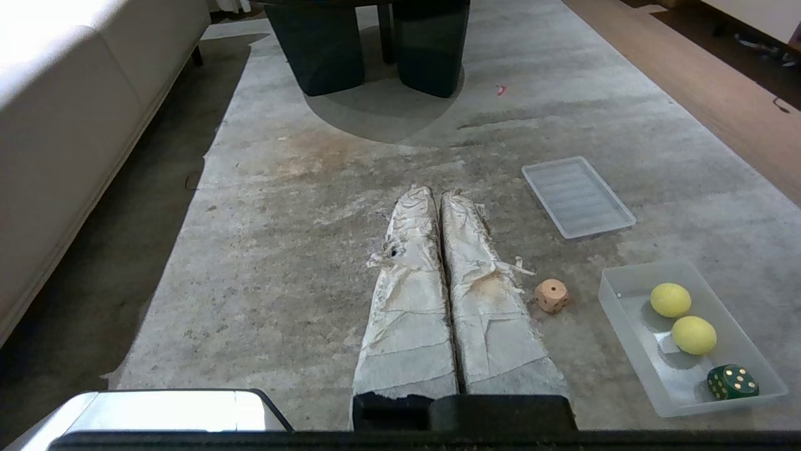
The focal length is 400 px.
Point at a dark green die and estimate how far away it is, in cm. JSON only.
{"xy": [732, 382], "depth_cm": 64.6}
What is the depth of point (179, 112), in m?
1.521
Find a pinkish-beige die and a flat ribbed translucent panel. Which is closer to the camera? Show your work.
Pinkish-beige die: pixel (551, 295), depth ≈ 79.0 cm
Flat ribbed translucent panel: pixel (577, 195), depth ≈ 103.6 cm
Compare the depths: 79.0 < 103.6
Closer: pinkish-beige die
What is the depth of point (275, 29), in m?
1.313
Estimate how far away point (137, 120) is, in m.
1.152
